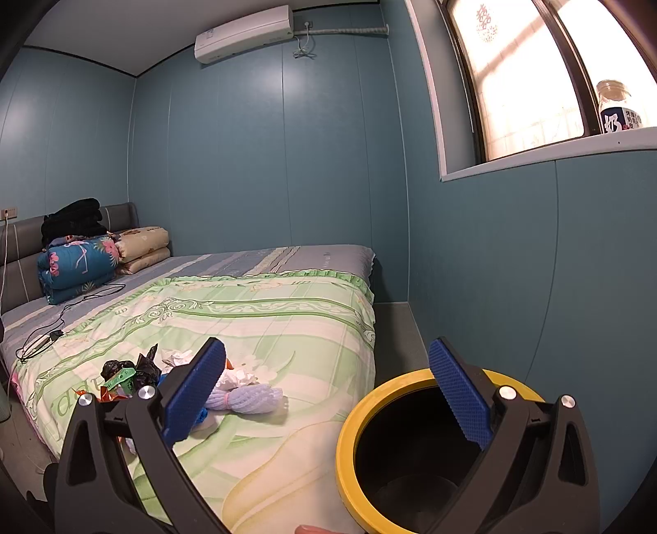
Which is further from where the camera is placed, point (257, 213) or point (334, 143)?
point (257, 213)

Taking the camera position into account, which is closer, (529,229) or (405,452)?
(405,452)

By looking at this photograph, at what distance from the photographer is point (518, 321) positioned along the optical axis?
15.56 inches

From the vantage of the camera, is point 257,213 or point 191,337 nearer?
point 191,337

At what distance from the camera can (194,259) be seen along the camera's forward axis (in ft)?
5.874

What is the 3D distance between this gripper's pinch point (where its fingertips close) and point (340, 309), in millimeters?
513

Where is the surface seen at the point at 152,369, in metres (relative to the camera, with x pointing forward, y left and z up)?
(0.318, 0.292, -0.171)

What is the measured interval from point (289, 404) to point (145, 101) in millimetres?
3080

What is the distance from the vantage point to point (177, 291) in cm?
88.5

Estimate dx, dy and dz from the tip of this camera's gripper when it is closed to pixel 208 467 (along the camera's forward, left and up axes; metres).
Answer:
(0.068, 0.140, -0.195)

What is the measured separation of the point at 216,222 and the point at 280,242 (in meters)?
0.595

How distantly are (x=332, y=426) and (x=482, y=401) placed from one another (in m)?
0.280

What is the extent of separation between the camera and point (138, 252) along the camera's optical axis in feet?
5.144

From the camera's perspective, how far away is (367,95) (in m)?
1.519

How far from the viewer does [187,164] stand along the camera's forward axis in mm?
1835

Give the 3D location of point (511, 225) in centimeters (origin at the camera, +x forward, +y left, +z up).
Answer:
(42.0, -38.1, 8.7)

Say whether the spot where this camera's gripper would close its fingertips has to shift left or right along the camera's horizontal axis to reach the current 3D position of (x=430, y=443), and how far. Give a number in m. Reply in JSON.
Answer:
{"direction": "right", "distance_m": 0.168}

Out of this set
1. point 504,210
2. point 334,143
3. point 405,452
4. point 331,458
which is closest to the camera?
point 331,458

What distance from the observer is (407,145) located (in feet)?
4.895

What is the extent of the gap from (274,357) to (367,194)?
1493mm

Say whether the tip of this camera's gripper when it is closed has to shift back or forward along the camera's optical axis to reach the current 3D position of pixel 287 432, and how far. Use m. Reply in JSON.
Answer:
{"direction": "forward", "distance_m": 0.133}

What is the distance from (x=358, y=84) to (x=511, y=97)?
4.458 feet

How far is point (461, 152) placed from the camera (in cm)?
83.4

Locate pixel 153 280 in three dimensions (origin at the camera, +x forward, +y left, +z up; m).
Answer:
(1.262, 1.062, -0.081)

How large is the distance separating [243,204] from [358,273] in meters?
1.190

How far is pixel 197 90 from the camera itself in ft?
5.409

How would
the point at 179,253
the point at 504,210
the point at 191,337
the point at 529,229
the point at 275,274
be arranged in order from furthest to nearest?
1. the point at 179,253
2. the point at 275,274
3. the point at 191,337
4. the point at 504,210
5. the point at 529,229
